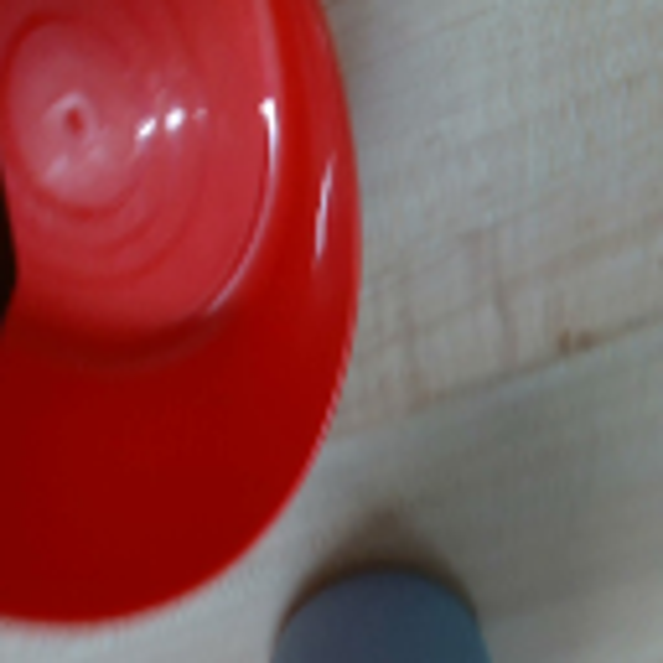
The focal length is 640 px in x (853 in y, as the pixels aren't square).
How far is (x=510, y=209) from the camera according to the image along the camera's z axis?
14.7 cm

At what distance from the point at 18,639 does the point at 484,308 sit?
0.14 meters

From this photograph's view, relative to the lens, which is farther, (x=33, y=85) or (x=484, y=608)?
(x=484, y=608)

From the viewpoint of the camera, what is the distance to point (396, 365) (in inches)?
6.31

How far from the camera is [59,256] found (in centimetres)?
13.9

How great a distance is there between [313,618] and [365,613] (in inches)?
0.57

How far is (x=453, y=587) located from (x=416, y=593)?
0.77 inches

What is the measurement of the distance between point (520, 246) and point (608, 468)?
0.06 metres

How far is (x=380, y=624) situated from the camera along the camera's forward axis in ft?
0.54

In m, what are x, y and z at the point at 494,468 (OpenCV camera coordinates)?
(0.043, 0.028, 0.171)

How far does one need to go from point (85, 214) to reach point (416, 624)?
0.363ft

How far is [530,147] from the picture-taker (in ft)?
0.47

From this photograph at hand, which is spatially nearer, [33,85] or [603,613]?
[33,85]

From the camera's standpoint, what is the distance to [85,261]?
0.14 metres

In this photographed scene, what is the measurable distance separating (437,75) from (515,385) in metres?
0.06

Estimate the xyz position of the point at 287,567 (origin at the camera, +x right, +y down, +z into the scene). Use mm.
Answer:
(-13, 50, 179)

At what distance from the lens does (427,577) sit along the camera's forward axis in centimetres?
18.6

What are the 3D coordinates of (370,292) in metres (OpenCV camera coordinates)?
(0.009, -0.007, 0.153)

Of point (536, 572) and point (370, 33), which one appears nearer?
point (370, 33)

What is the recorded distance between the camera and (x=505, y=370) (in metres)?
0.16

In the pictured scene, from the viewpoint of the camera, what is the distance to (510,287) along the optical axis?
15.4 centimetres
